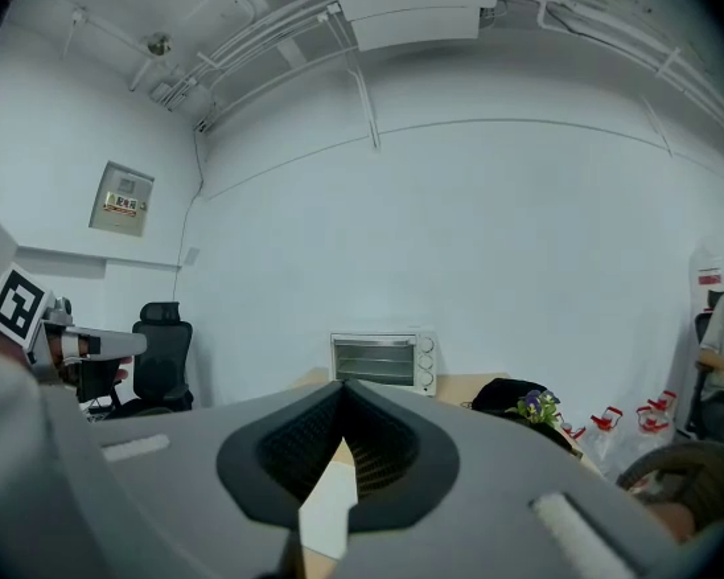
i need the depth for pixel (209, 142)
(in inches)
It's about 59.8 in away.

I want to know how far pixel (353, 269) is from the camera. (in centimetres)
105.0 cm or so.

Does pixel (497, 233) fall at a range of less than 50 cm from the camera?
nope

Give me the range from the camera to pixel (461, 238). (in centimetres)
About 91.1 cm from the camera.

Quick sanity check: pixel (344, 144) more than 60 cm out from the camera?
yep

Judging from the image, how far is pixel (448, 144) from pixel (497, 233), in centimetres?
They're about 56.4 cm apart.

